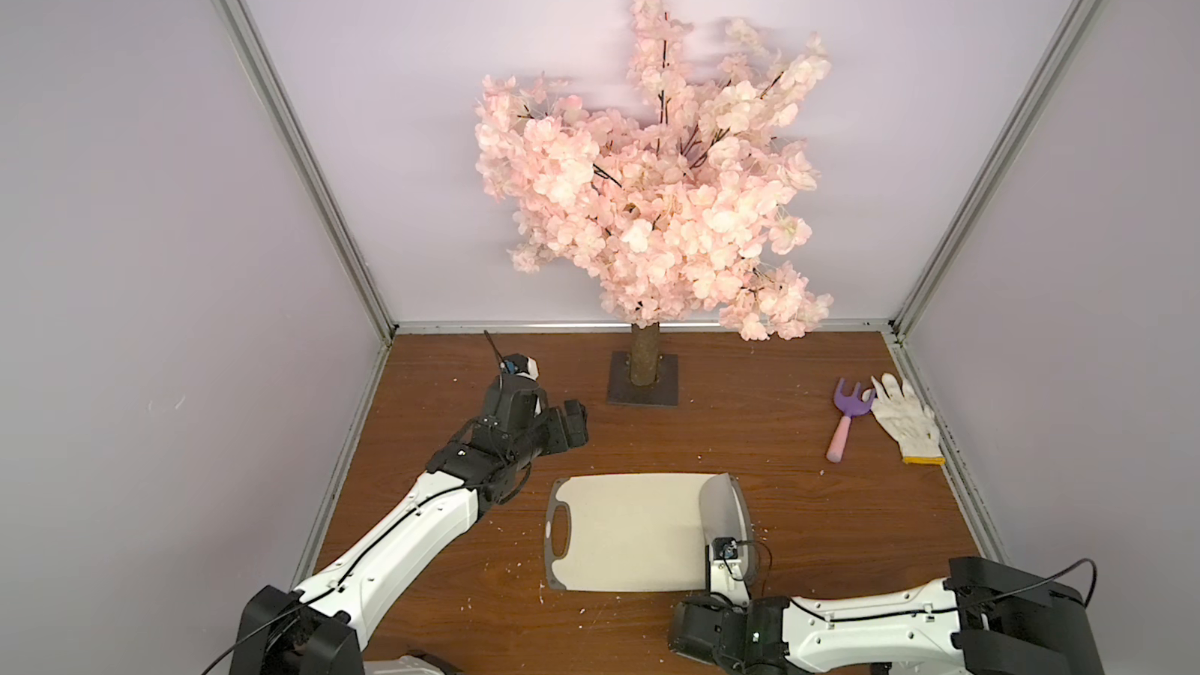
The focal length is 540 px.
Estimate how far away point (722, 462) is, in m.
1.02
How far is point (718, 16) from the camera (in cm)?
77.8
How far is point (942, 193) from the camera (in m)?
1.05
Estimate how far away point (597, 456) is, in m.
1.03
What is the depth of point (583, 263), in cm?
77.3
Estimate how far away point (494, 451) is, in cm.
62.3
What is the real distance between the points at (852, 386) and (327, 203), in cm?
107.1
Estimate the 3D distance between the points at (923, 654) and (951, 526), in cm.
56.0
